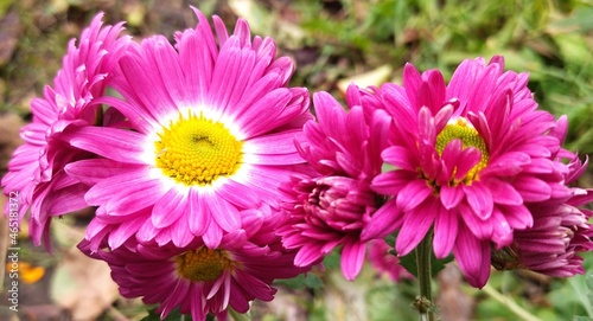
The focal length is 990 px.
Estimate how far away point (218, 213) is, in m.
0.220
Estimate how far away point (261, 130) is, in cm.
23.9
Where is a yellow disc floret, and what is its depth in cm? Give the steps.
Location: (197, 151)
Endpoints: (155, 148), (241, 153)
Size in pixels = √((241 − 155)² + (153 − 148)²) = 86 px
Actual size ≈ 2.1 cm
Distance = focal length × actual size / size in pixels = 990 × 2.1 / 86 = 24.2 cm
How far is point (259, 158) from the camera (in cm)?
23.7
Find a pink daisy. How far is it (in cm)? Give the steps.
Location: (192, 135)
Endpoints: (90, 237), (275, 50)
Size in pixels = √((275 − 90)² + (237 − 50)²) = 263 px
Actual size ≈ 6.3 cm
Distance = focal length × actual size / size in pixels = 990 × 6.3 / 263 = 23.7 cm
